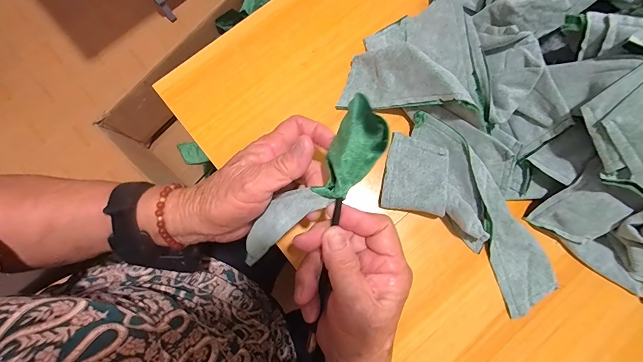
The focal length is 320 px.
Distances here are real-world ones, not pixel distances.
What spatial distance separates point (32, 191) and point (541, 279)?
0.473 m

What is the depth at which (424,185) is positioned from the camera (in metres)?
0.327

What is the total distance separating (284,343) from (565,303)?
0.312 metres

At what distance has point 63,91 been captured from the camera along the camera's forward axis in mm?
936

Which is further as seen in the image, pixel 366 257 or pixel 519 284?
pixel 519 284

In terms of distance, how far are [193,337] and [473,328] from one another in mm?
273

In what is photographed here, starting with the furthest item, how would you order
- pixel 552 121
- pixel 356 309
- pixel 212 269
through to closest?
pixel 212 269, pixel 552 121, pixel 356 309

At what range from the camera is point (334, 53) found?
377 millimetres

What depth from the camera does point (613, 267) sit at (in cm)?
32.7

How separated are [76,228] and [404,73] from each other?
32.8 cm

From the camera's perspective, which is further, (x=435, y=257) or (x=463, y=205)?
(x=435, y=257)

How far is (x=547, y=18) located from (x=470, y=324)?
0.993ft

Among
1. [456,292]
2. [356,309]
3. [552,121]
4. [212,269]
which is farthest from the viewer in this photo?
[212,269]

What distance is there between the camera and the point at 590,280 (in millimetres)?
335

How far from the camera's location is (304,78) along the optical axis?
0.373 m

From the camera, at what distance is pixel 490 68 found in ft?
1.050

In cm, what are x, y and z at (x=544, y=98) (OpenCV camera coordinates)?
(20.8, -7.7, 30.0)

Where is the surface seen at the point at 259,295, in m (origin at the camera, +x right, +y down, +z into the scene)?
(-0.083, 0.152, 0.427)

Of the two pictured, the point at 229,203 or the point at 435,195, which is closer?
the point at 229,203

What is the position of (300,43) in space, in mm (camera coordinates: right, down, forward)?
(-24, -161, 376)

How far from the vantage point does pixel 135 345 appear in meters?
0.235

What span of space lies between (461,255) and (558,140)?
0.147m

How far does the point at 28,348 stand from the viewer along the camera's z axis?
191mm
